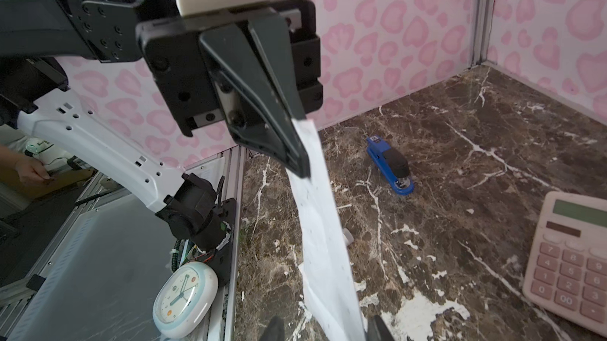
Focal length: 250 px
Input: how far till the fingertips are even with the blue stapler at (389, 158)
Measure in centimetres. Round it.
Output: 35
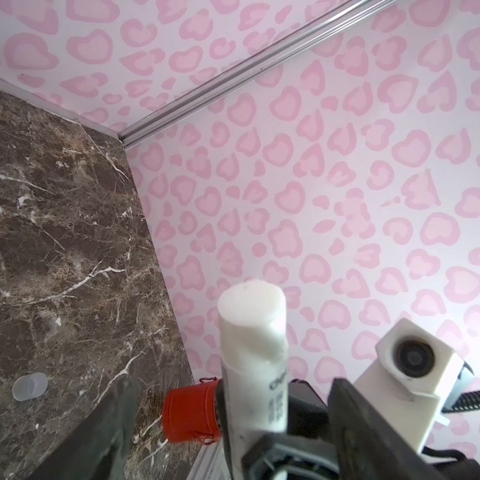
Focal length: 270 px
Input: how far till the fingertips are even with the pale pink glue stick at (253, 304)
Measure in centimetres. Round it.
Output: 1
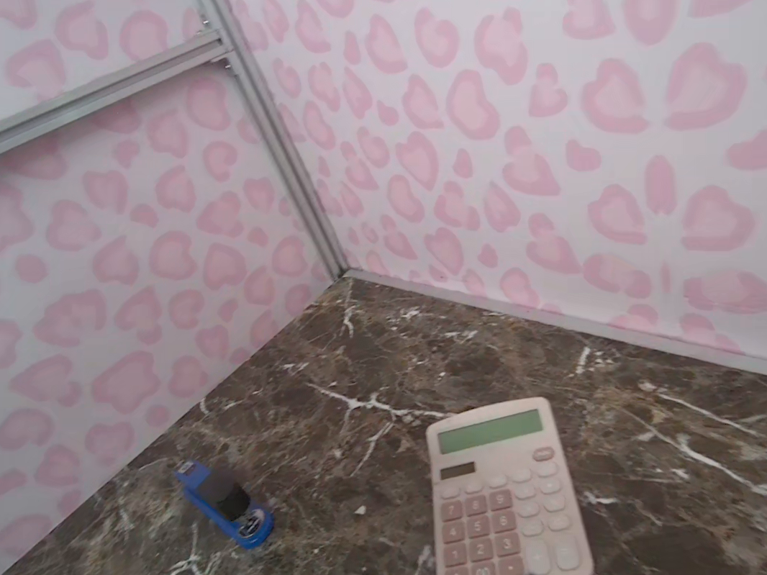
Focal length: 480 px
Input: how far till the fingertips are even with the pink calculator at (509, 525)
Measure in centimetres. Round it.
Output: 20
